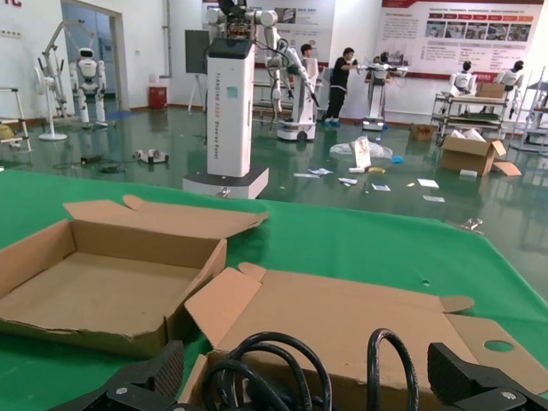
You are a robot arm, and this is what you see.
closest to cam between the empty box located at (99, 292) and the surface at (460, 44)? The empty box located at (99, 292)
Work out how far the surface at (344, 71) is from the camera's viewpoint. About 6.09 m
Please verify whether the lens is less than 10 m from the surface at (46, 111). Yep
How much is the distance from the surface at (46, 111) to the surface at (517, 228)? About 6.04 m
